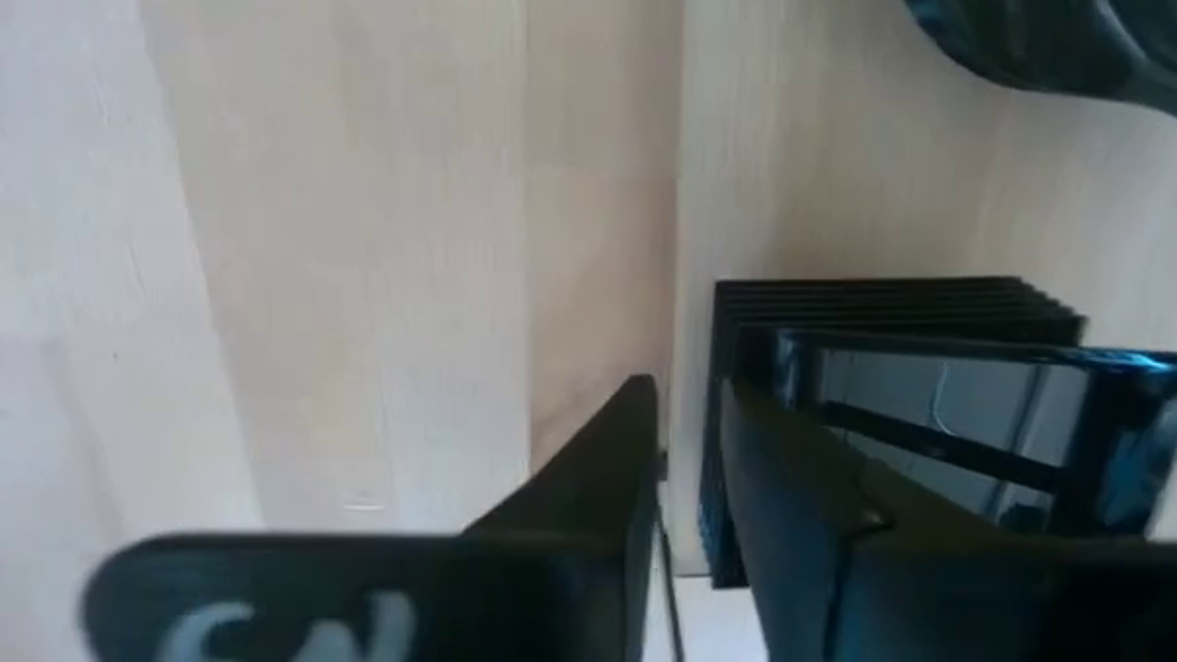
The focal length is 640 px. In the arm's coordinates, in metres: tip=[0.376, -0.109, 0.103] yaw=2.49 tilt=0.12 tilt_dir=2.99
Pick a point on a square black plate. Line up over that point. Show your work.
Square black plate: pixel (937, 428)
Where the gripper would land: (623, 276)
Offset right in the image ≈ 0.052 m
Offset up in the image ≈ -0.008 m
Image right, in the arm's axes = (cos(yaw), sin(yaw)) = (cos(2.49), sin(2.49)) = (-0.795, 0.606)
Image up, in the arm's axes = (-sin(yaw), cos(yaw)) = (-0.606, -0.795)
Move = offset right × image right + offset up × image up = 0.052 × (-0.795, 0.606) + (-0.008) × (-0.606, -0.795) = (-0.036, 0.038) m
Target = tip + move = (0.376, -0.109) + (-0.036, 0.038) = (0.340, -0.071) m
Length of the move = √((-0.036)² + 0.038²) = 0.052 m
Lined up before moving (within 0.02 m)? 0.052 ≥ 0.02, so no
